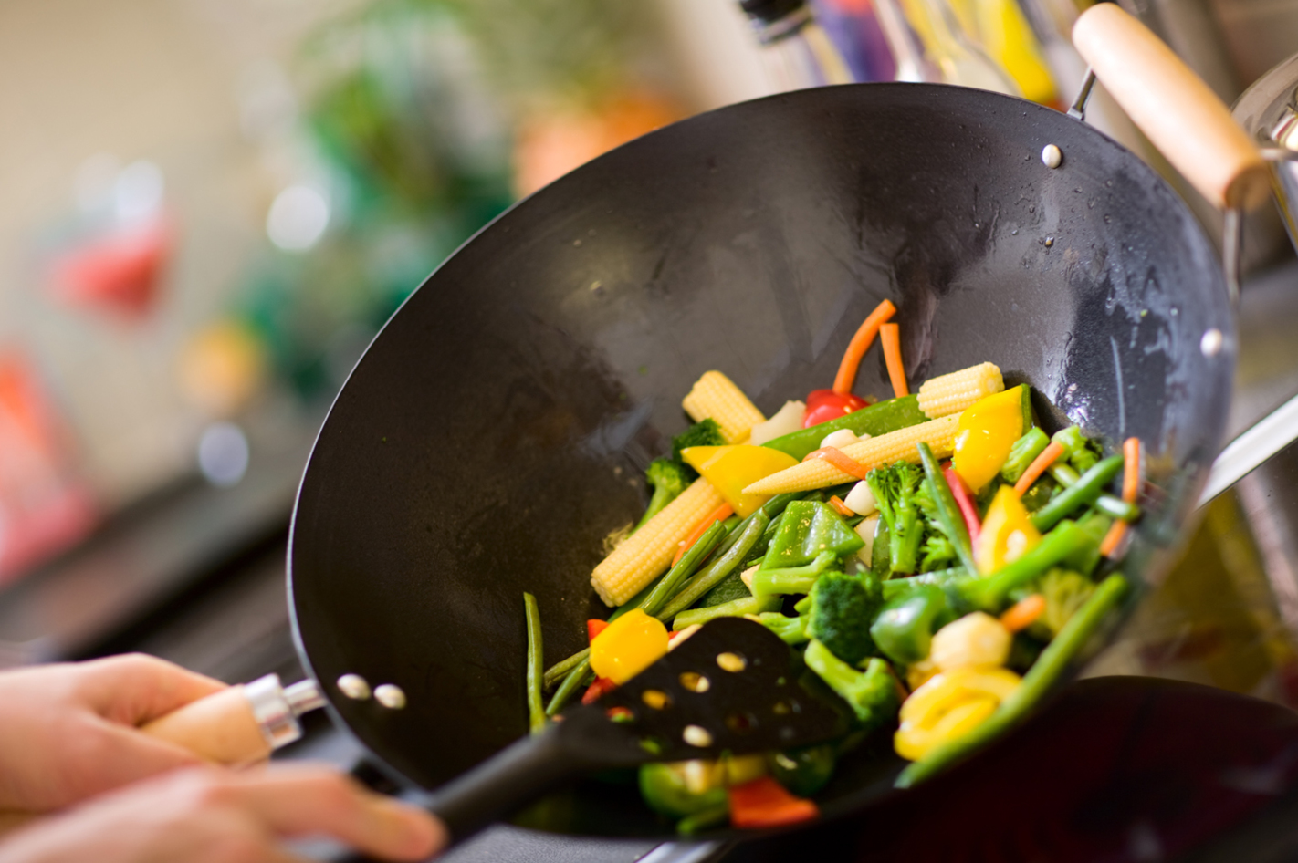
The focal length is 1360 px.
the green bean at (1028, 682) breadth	8 mm.
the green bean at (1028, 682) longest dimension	91 mm.
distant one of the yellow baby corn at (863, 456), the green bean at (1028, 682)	The yellow baby corn.
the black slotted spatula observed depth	429 mm.
